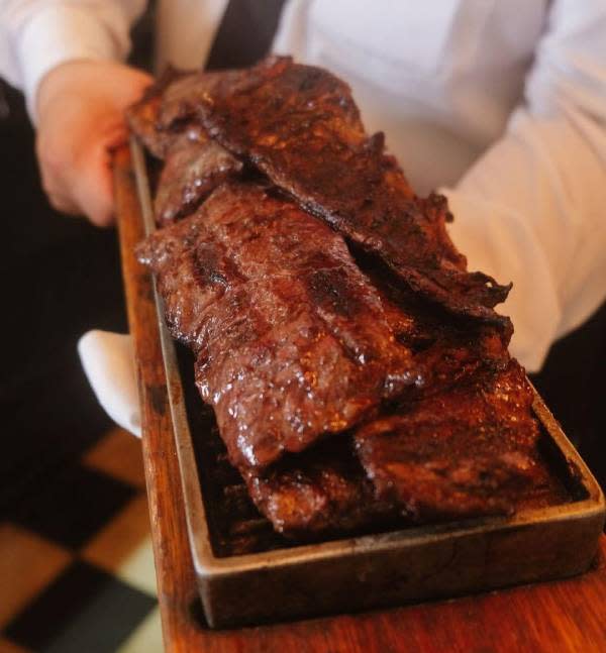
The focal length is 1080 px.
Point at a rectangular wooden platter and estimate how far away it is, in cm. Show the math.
Position in the image: (382, 551)
Endpoints: (184, 499), (584, 567)
Apparent size = sqrt((584 - 184)^2 + (567 - 499)^2) = 406 px
True size: about 17.9 cm
Depth = focal length * true size / apparent size = 1080 * 17.9 / 406 = 47.6 cm
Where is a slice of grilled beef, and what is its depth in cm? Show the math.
Position in the image: (341, 176)
Endpoints: (223, 76), (508, 324)
Apparent size = sqrt((508 - 223)^2 + (324 - 76)^2) = 378 px
True size: about 21.5 cm
Depth = focal length * true size / apparent size = 1080 * 21.5 / 378 = 61.4 cm
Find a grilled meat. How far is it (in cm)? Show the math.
Position in the image: (331, 319)
Endpoints: (190, 77), (457, 517)
Apparent size = sqrt((457 - 190)^2 + (517 - 77)^2) = 515 px
True size: about 24.9 cm
Depth = focal length * true size / apparent size = 1080 * 24.9 / 515 = 52.2 cm
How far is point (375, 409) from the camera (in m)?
0.487
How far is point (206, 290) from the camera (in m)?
0.553
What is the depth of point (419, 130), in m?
0.837
